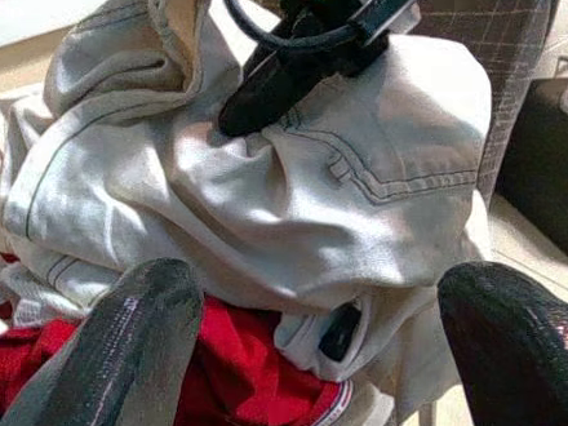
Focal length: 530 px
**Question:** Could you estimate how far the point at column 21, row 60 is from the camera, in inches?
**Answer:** Approximately 20.7 inches.

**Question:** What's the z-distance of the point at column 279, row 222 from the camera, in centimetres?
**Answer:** It's about 25.1 centimetres away.

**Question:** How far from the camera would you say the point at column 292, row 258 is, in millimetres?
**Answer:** Looks like 261 millimetres.

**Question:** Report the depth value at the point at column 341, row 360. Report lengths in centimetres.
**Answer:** 28.3 centimetres from the camera.

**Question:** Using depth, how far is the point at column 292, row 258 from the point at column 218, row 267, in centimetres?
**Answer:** Somewhere around 4.2 centimetres.

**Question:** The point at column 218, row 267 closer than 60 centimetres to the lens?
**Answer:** yes

